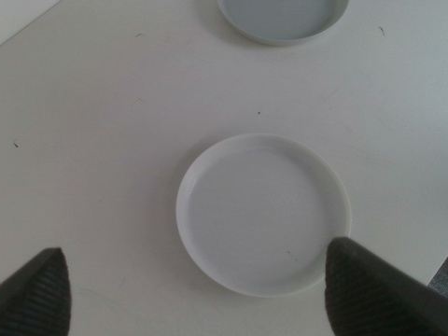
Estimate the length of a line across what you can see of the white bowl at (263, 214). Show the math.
Actual size ≈ 18.4 cm
Edges: (219, 284), (302, 145)
Size in pixels = √((302 − 219)² + (284 − 145)²) = 162 px
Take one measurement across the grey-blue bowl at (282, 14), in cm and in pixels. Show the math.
Actual size ≈ 14.7 cm
Edges: (229, 23), (335, 23)
Size in pixels = 335 − 229 = 106 px
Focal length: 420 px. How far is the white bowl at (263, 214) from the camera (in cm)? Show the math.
Depth = focal length × actual size ÷ size in pixels = 420 × 18.4 ÷ 162 = 47.7 cm
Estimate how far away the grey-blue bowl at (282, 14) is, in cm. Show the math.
Depth = focal length × actual size ÷ size in pixels = 420 × 14.7 ÷ 106 = 58.2 cm
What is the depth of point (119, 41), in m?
0.609
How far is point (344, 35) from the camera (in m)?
0.584
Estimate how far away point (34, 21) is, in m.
0.634
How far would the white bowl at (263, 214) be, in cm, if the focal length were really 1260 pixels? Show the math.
Depth = focal length × actual size ÷ size in pixels = 1260 × 18.4 ÷ 162 = 143.1 cm
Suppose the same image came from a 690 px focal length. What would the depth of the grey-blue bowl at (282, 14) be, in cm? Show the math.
Depth = focal length × actual size ÷ size in pixels = 690 × 14.7 ÷ 106 = 95.7 cm
